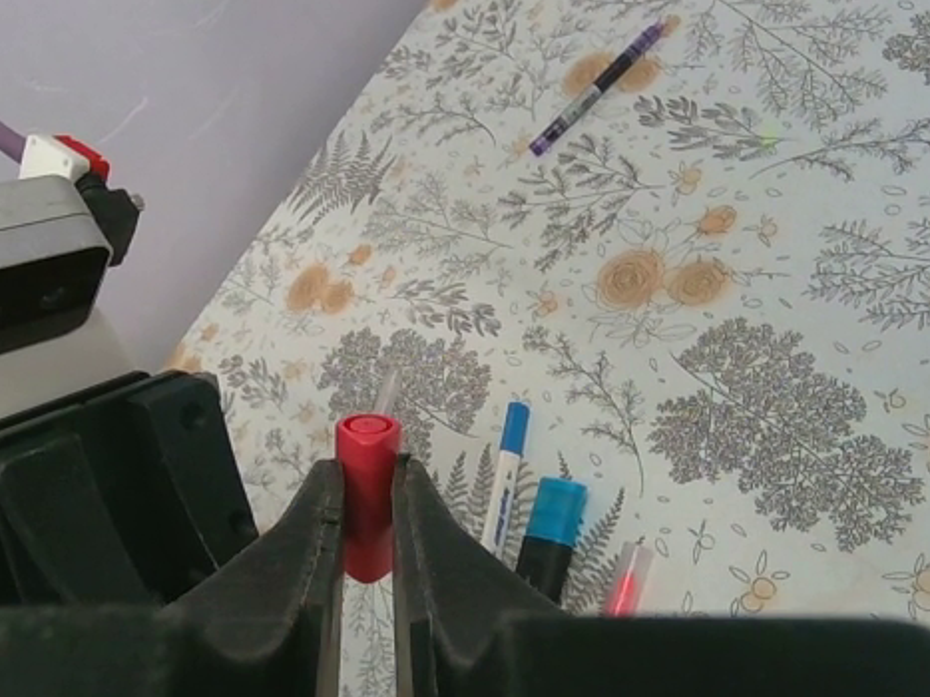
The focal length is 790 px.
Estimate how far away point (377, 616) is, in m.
0.453
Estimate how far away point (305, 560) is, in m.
0.096
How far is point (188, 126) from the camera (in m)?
0.691
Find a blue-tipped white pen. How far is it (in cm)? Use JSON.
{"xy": [518, 411], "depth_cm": 44.8}
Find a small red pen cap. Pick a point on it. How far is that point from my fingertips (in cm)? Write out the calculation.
Where the fingertips would meet: pixel (371, 480), depth: about 14.9 cm
Small red pen cap: pixel (367, 439), depth: about 14.5 cm
Ahead = object depth - fingertip depth = 14.5 - 14.9 = -0.4 cm
Right of the fingertips: about -0.1 cm
Down from the fingertips: about -0.8 cm
Total distance = sqrt(ahead^2 + right^2 + down^2) = sqrt((-0.4)^2 + (-0.1)^2 + (-0.8)^2) = 0.9 cm
